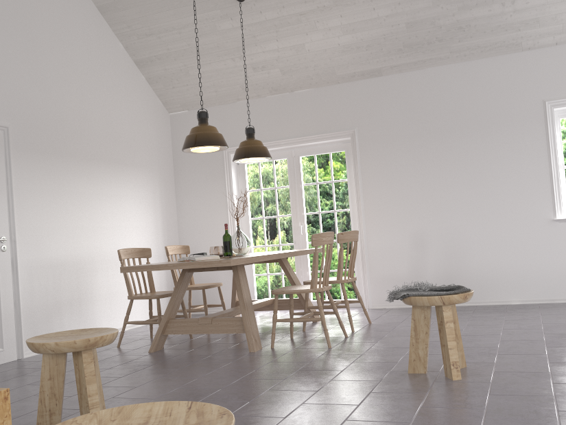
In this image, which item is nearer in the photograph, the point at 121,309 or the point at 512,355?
the point at 512,355

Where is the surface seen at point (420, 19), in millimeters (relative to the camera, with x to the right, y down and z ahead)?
(1410, -1981, 6301)

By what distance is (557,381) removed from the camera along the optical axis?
127 inches

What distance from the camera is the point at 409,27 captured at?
6.39 m

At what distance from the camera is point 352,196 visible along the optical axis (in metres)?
7.29

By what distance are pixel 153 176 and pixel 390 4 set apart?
3.42 metres

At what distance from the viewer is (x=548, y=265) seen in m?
6.31

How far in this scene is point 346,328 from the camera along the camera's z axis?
5638 mm

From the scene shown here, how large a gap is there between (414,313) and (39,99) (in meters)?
4.17

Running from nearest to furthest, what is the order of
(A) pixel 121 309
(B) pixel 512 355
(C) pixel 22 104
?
(B) pixel 512 355
(C) pixel 22 104
(A) pixel 121 309

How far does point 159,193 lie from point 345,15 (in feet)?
10.2

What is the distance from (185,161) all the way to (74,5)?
2313 millimetres

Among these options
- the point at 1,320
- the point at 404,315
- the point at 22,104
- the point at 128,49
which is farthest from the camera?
the point at 128,49

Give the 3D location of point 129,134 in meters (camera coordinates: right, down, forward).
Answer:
(-1.80, -0.91, 7.14)

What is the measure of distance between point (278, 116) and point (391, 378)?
4.49m

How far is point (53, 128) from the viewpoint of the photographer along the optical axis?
597cm

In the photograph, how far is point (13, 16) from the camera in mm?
5619

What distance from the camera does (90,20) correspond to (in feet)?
21.9

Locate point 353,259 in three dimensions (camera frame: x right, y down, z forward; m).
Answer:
(0.67, 0.45, 5.73)

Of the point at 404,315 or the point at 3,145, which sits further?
the point at 404,315

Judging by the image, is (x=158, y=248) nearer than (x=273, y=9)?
No

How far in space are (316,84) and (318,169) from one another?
102 centimetres

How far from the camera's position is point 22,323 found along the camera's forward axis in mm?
5375
